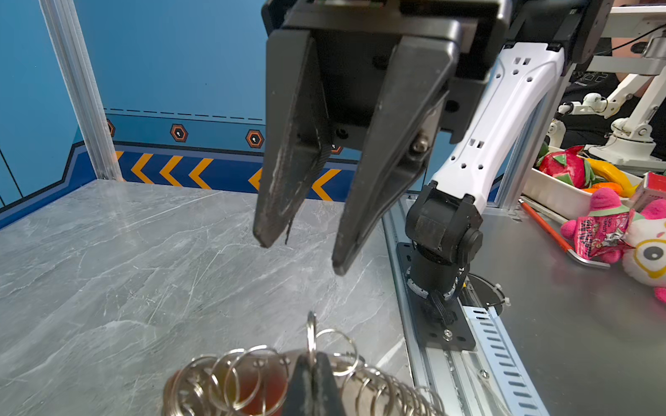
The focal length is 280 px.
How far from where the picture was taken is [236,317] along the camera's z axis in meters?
0.363

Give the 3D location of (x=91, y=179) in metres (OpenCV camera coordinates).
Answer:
(-0.638, -0.070, 0.694)

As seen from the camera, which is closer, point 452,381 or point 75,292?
point 452,381

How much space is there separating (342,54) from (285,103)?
0.104 feet

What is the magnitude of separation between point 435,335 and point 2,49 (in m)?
0.872

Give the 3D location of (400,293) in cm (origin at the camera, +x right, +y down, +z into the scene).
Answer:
(9.9, 11.9, 42.7)

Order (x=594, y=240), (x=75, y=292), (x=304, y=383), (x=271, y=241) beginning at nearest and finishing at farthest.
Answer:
(x=304, y=383), (x=271, y=241), (x=75, y=292), (x=594, y=240)

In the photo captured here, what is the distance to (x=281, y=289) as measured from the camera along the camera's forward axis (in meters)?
0.413

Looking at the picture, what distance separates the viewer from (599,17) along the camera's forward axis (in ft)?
1.071

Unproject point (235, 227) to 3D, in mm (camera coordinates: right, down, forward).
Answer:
(-194, 36, 540)

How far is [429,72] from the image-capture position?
3.85 inches

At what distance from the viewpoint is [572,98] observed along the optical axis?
0.996 m

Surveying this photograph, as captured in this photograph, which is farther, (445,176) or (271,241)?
(445,176)

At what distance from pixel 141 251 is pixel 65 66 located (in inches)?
19.00

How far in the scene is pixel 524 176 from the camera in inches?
26.11

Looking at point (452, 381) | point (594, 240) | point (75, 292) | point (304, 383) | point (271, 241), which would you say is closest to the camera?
point (304, 383)

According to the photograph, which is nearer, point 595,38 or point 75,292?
point 595,38

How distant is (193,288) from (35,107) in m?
0.544

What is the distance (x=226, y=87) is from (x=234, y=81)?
0.024 m

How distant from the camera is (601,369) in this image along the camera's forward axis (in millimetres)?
359

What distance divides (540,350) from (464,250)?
16.0 cm

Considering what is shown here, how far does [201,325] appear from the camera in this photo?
347 millimetres

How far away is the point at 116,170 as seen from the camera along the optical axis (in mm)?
725
